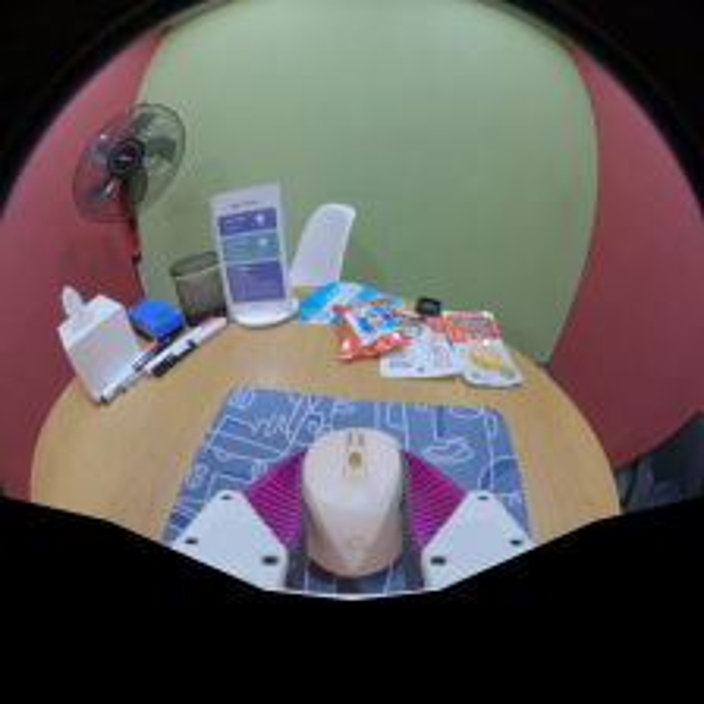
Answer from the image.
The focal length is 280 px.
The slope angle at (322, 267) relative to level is 63°.
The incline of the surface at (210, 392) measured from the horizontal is 0°.
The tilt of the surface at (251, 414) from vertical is 89°.
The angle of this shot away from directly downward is 51°.
